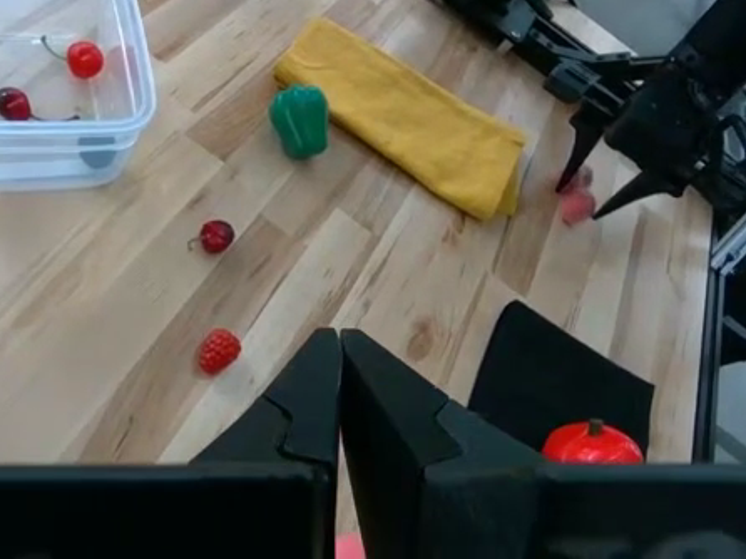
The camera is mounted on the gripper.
**By how much should the gripper move forward to bring its tips level with the strawberry toy at (221, 347) in mm?**
194 mm

**The strawberry toy at (221, 347) is to the right of the end effector, true?**
nope

